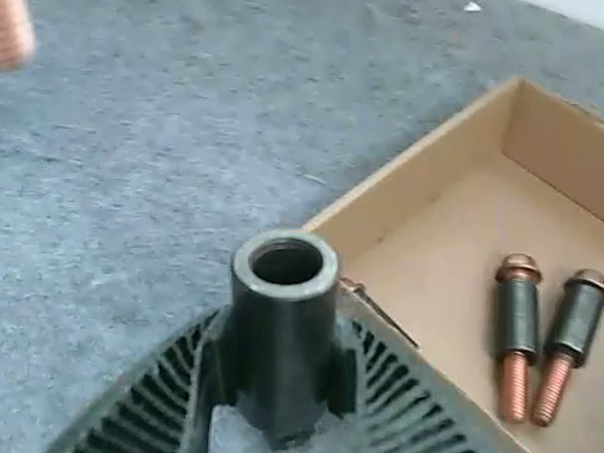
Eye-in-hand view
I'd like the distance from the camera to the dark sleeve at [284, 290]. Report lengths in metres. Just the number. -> 0.104
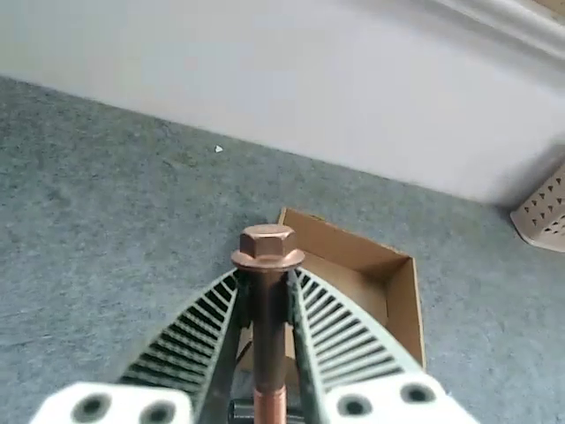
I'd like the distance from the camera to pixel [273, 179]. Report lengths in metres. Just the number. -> 0.502
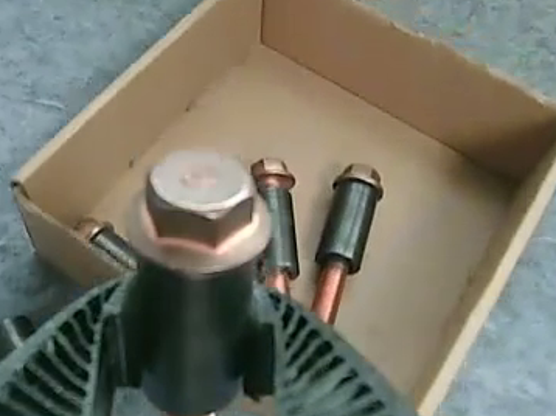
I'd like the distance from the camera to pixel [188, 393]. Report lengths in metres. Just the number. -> 0.115
